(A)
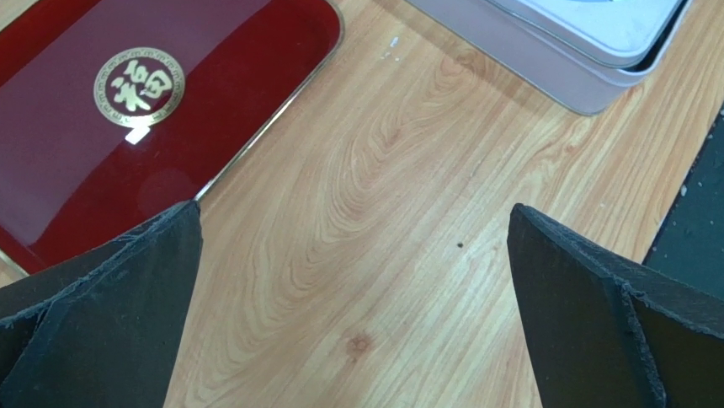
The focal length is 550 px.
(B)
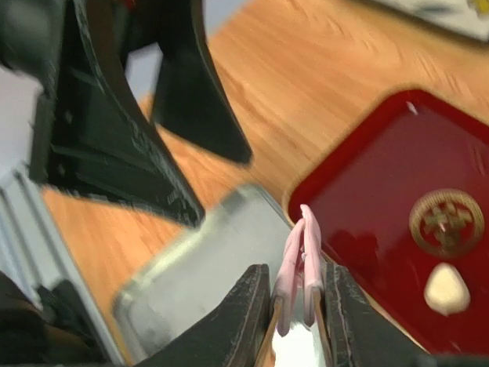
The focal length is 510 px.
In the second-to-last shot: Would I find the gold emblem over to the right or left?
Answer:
left
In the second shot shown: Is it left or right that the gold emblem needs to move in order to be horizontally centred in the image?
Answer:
left
